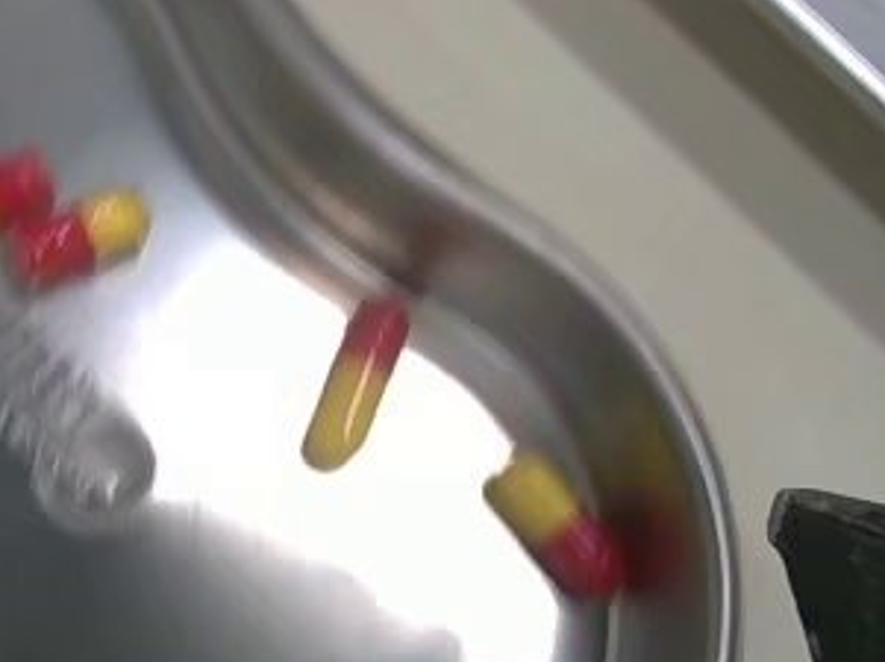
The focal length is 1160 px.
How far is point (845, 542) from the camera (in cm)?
9.1
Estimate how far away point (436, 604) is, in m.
0.147
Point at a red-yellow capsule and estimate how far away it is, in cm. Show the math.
Location: (377, 331)
Opposite edges: (322, 468), (389, 302)
Span in the image = √((389 - 322)² + (468 - 302)²) = 179 px
True span ≈ 2.4 cm
Depth = focal length × true span / span in the image = 1160 × 2.4 / 179 = 15.6 cm
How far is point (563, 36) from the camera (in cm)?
17.6
